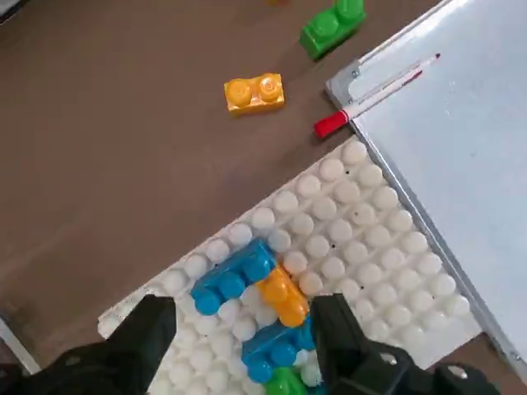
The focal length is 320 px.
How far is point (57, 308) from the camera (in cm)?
40.6
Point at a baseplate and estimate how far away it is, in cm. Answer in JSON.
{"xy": [341, 232], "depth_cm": 36.2}
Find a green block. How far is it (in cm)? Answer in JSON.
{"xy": [335, 24], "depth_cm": 32.3}
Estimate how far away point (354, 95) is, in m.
0.356
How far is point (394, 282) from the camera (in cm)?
37.2
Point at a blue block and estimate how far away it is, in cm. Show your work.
Position in the image: (251, 263)
Edge pixels: (195, 304), (270, 250)
Apparent size = √((270 - 195)² + (304 - 250)²) = 92 px
Real size ≈ 9.6 cm
Distance from the camera = focal length · real size / apparent size = 320 · 9.6 / 92 = 33.4 cm
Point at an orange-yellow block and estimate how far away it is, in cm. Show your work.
Position in the image: (258, 94)
Edge pixels: (226, 98), (282, 89)
Apparent size = √((282 - 226)² + (98 - 89)²) = 57 px
Real size ≈ 5.9 cm
Distance from the camera = focal length · real size / apparent size = 320 · 5.9 / 57 = 33.1 cm
